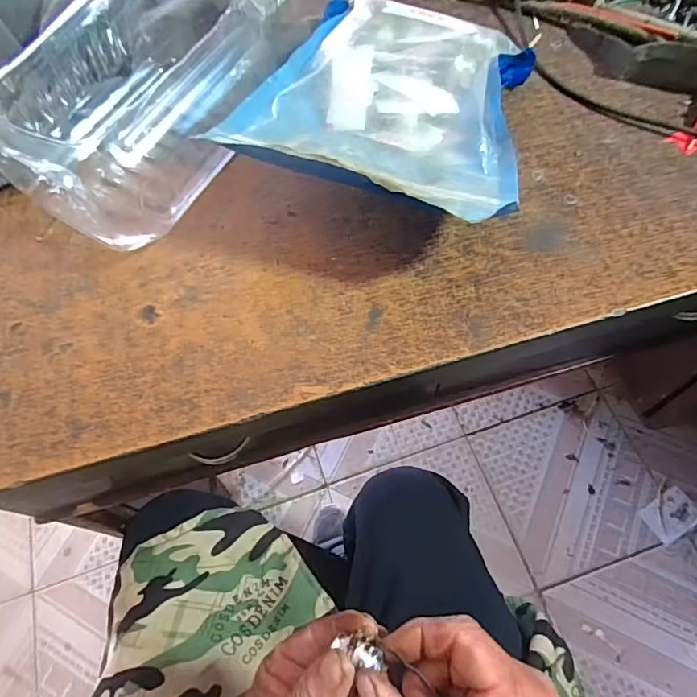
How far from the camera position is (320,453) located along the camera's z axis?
107.0 centimetres

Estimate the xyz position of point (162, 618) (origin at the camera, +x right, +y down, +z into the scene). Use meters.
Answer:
(-0.169, 0.245, 0.461)

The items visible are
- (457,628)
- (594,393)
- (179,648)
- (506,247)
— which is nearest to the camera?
(457,628)

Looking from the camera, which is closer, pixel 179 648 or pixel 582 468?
pixel 179 648

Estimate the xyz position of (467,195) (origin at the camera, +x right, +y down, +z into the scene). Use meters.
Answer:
(0.058, -0.074, 0.246)

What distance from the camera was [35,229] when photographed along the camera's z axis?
30.5 centimetres

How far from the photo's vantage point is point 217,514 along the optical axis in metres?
0.53

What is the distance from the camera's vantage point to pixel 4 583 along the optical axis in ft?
3.30

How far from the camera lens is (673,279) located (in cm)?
26.8

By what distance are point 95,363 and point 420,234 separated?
190mm

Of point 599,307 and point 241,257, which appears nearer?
point 599,307

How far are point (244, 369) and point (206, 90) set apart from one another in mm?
198

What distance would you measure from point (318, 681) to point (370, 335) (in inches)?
7.00

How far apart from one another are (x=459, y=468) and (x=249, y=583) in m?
0.64

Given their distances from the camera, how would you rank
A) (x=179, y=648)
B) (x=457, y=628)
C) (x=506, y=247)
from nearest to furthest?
(x=457, y=628) < (x=506, y=247) < (x=179, y=648)

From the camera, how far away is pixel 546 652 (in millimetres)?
456

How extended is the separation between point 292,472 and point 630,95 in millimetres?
894

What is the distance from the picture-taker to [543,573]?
0.96 m

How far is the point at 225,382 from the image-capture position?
256 mm

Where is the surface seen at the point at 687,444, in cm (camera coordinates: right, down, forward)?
(70.1, 19.9, 105.2)

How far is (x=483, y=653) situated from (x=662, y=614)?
2.992 ft

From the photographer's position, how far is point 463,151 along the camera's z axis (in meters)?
0.30

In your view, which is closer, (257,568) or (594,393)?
(257,568)
